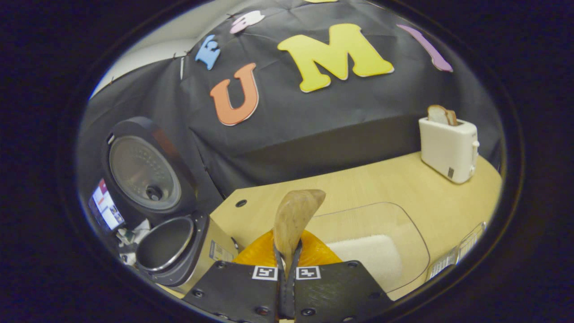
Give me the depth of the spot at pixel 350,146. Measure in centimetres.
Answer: around 49.5 centimetres
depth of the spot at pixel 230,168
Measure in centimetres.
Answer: around 79.8 centimetres
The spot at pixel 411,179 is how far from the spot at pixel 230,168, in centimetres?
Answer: around 83.9 centimetres
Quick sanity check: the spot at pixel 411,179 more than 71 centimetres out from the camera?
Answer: no
